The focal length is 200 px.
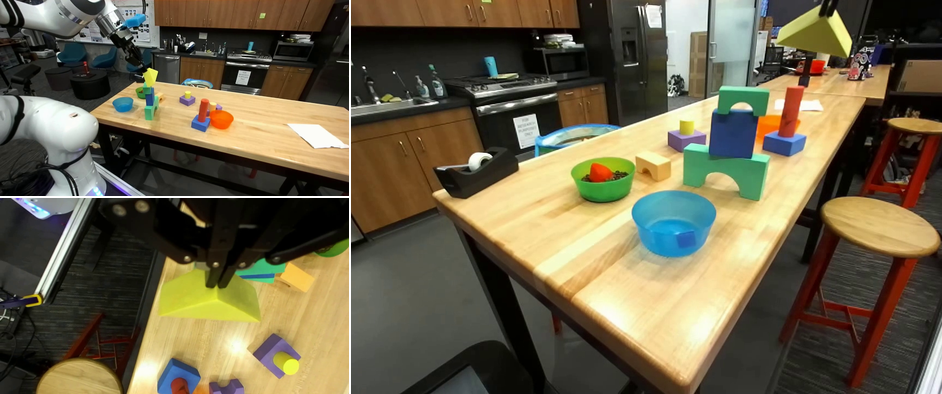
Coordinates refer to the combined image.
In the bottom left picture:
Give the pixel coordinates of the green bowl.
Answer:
[336, 248]

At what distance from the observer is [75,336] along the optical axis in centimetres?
136.1
